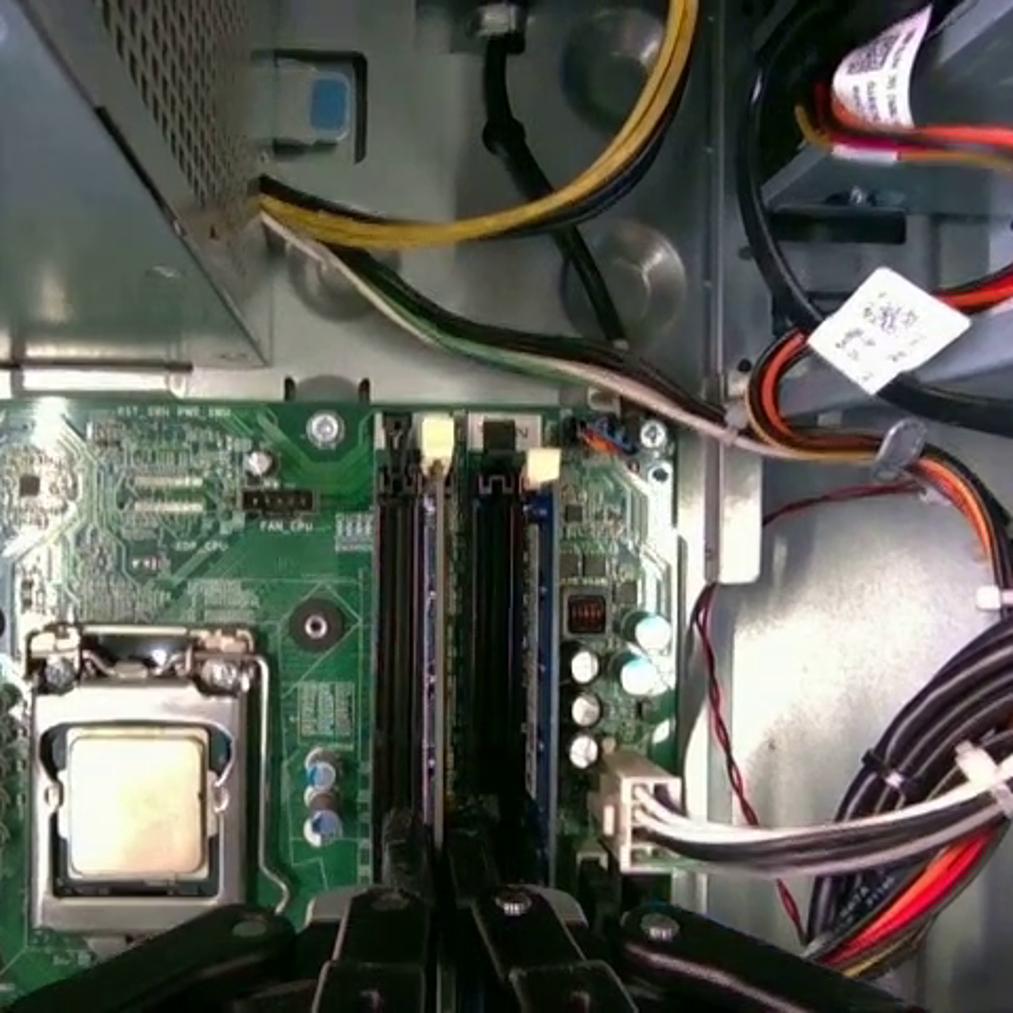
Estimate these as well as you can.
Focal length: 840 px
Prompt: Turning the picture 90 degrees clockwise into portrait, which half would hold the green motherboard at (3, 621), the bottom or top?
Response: top

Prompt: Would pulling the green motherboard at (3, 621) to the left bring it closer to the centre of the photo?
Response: no

